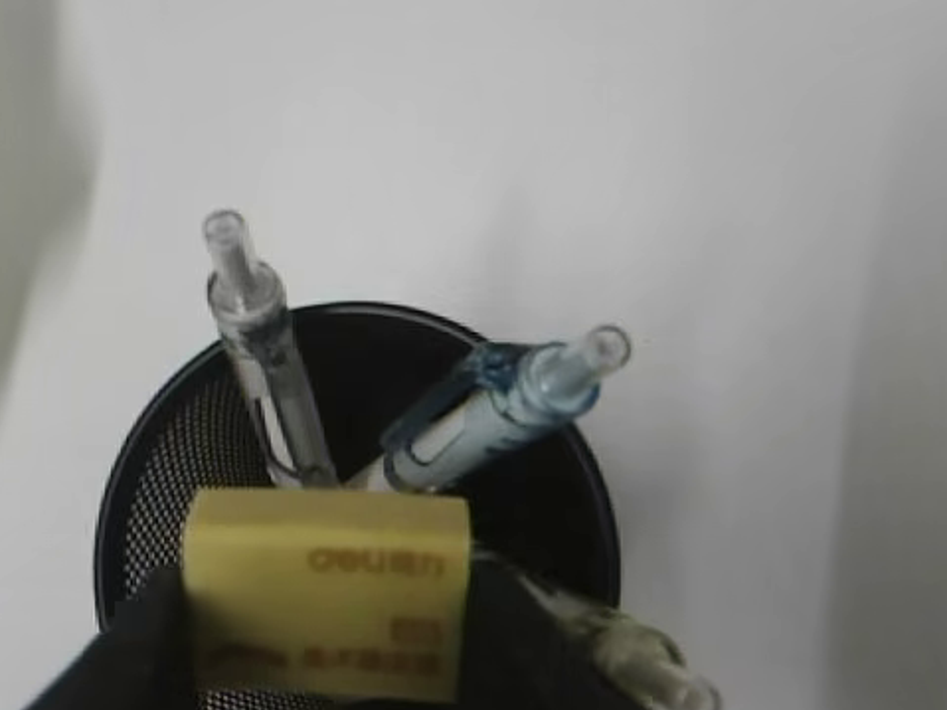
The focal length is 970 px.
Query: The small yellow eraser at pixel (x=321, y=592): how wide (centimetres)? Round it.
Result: 3 centimeters
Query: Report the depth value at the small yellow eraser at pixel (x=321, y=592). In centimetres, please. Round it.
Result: 11 centimeters
